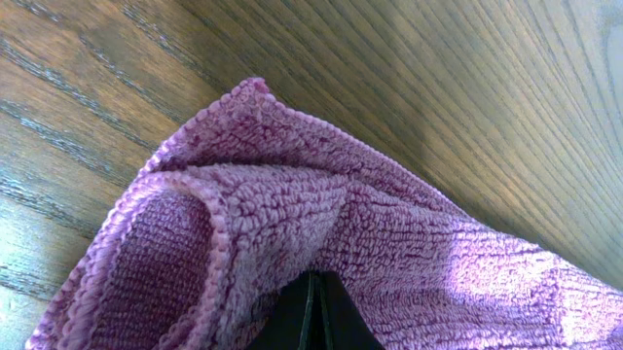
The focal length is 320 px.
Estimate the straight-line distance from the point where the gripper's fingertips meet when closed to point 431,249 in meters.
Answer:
0.046

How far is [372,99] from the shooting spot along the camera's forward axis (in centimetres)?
10.8

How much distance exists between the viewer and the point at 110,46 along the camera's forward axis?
7.0 cm

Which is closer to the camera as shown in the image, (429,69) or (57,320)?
(57,320)

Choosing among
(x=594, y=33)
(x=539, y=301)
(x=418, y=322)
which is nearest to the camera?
(x=418, y=322)

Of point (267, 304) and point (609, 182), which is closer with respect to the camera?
point (267, 304)

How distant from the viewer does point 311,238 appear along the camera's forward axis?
0.266 feet

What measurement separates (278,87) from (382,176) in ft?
0.136

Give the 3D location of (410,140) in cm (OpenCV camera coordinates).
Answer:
(3.6, -1.3, 11.8)

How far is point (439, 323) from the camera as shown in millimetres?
115

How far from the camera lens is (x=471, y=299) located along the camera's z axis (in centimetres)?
12.9

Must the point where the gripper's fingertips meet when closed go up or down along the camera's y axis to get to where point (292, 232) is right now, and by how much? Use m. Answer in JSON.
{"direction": "up", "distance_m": 0.020}

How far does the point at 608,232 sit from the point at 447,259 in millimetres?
188

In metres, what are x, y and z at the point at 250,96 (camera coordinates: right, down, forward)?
(-0.015, -0.018, 0.072)

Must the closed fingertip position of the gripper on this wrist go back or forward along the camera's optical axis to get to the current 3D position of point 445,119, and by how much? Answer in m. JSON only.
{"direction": "forward", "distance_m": 0.031}

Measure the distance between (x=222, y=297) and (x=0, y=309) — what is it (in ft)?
0.155

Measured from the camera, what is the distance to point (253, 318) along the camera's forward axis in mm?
72

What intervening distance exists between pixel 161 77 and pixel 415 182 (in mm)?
81

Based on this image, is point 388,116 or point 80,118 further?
point 388,116

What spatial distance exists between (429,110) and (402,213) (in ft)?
0.149

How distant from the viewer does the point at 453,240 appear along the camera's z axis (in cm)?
11.6

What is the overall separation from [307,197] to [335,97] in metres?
0.039

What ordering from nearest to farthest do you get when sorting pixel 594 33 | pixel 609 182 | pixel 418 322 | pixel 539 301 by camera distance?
pixel 418 322 < pixel 539 301 < pixel 594 33 < pixel 609 182

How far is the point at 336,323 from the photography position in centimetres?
6.3

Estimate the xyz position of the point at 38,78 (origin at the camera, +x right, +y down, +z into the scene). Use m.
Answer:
(-0.057, -0.020, 0.065)

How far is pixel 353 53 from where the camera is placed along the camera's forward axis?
10.2 centimetres

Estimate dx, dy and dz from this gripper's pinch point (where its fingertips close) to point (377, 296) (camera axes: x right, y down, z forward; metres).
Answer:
(0.022, 0.006, 0.009)
